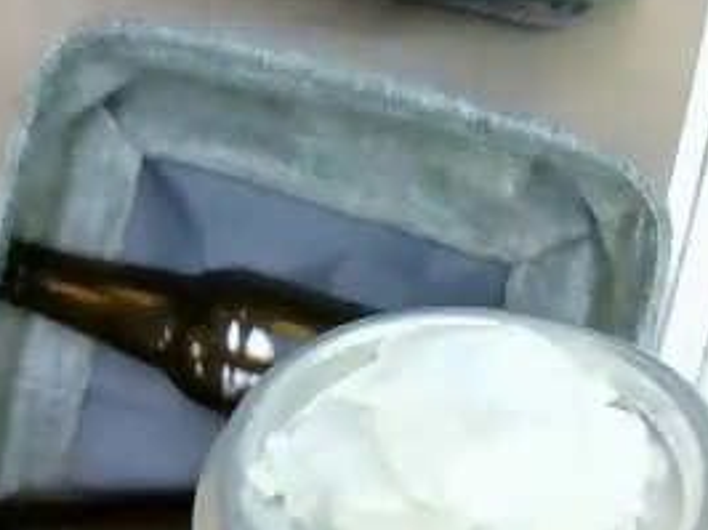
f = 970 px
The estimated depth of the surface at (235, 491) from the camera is four inches.
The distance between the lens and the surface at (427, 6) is fifteen inches.
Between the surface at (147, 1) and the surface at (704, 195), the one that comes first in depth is the surface at (147, 1).
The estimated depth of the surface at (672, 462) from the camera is four inches.
